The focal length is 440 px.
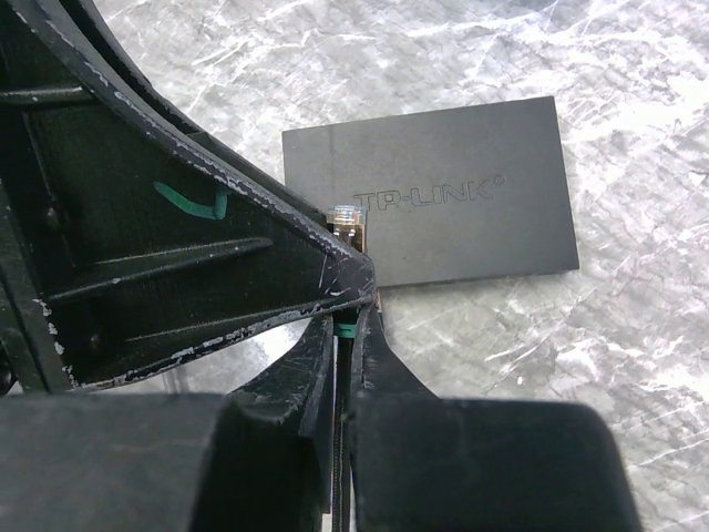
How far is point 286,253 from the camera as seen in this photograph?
0.116 meters

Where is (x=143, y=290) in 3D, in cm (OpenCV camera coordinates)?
(-5.4, 0.7, 10.7)

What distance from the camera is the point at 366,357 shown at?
97mm

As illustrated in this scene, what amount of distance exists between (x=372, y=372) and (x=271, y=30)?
284 mm

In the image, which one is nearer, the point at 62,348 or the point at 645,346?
the point at 62,348

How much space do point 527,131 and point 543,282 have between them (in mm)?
87

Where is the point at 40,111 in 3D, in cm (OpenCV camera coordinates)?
(-6.4, -3.0, 8.6)

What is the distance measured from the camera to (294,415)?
0.194 feet

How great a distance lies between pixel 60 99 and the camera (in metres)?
0.084

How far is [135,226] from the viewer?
0.332 ft

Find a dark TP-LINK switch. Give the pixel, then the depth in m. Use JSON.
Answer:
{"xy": [443, 194], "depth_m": 0.245}

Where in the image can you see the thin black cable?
(346,330)

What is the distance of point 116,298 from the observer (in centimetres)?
10.5

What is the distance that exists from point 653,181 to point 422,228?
14.3cm

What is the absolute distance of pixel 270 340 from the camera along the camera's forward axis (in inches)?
10.73

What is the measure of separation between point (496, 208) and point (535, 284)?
54mm

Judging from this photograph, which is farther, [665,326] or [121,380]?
[665,326]

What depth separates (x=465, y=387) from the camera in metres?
0.256

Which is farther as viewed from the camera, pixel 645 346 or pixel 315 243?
pixel 645 346
